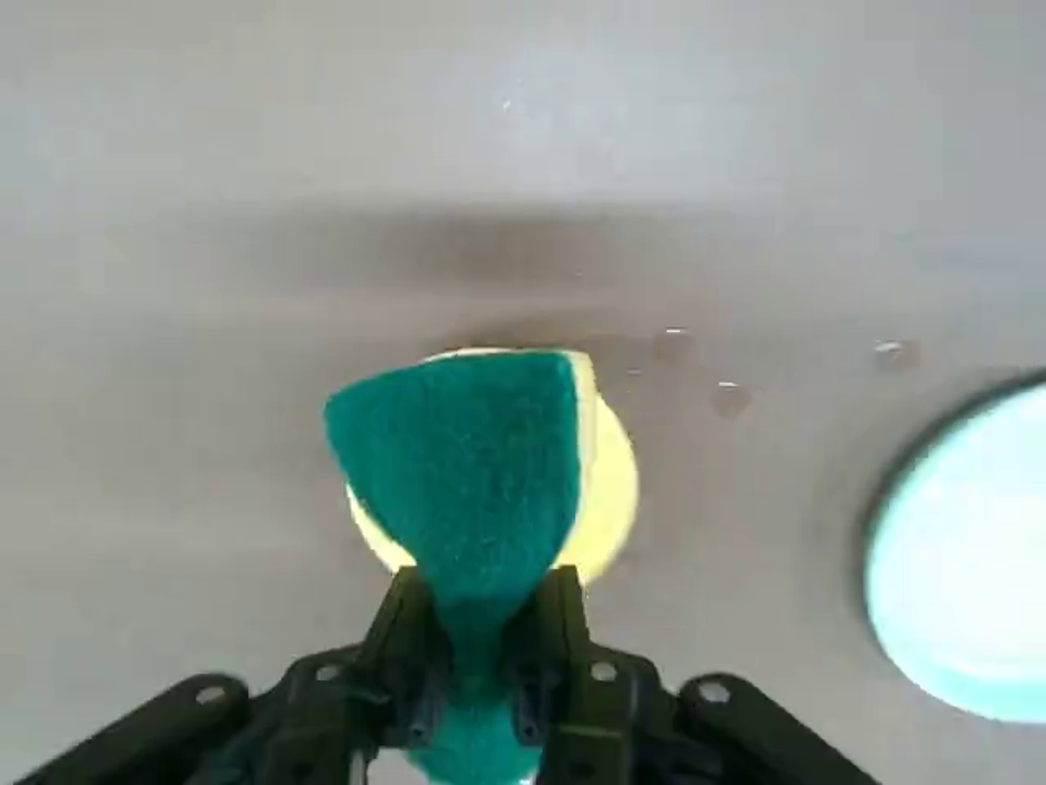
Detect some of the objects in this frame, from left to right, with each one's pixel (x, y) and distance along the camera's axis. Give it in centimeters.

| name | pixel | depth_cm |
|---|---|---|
| yellow round plate | [608, 496] | 26.3 |
| light turquoise plate | [955, 574] | 31.3 |

